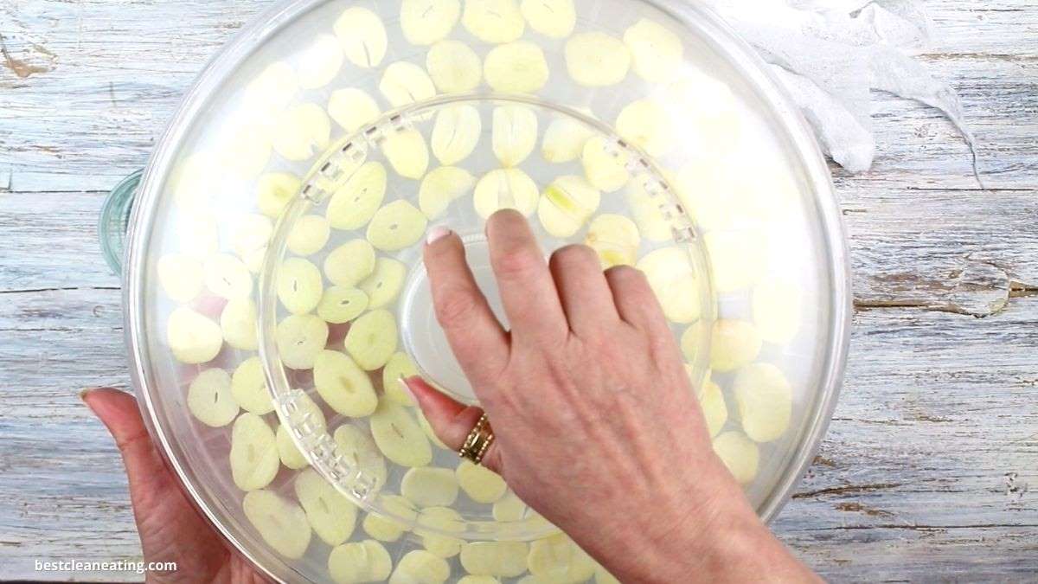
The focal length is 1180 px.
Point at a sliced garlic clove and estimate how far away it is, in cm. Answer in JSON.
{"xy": [763, 401], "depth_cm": 51.1}
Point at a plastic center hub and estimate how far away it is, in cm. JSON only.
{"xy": [431, 330], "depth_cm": 51.1}
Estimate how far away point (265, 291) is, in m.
0.498
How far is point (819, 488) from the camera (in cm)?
64.6
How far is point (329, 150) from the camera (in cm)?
49.7
